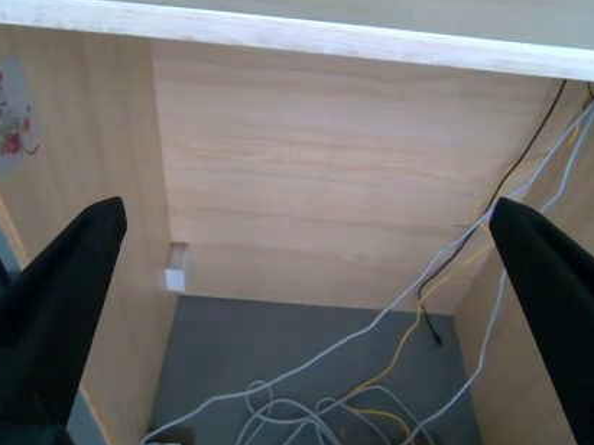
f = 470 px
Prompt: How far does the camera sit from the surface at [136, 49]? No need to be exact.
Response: 74 centimetres

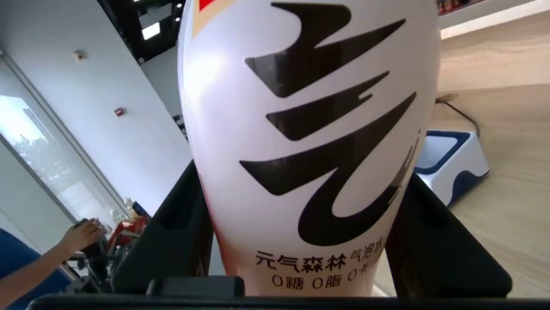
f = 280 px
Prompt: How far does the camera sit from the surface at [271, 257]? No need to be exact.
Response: 8 centimetres

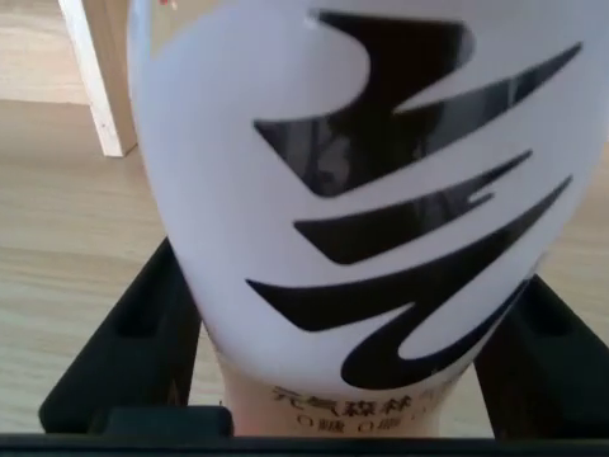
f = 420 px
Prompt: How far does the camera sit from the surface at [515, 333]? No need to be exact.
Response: 8 centimetres

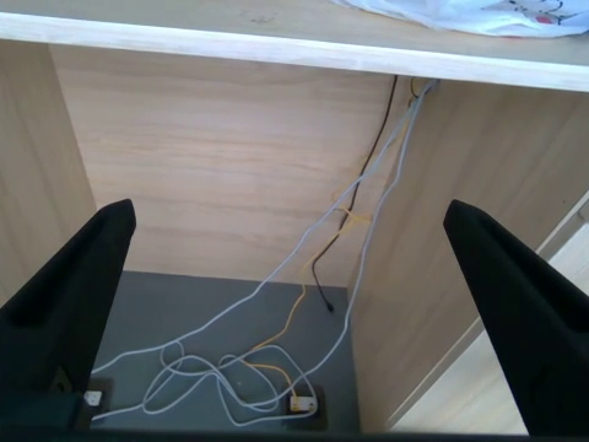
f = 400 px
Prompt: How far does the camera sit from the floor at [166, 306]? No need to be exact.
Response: 123 centimetres

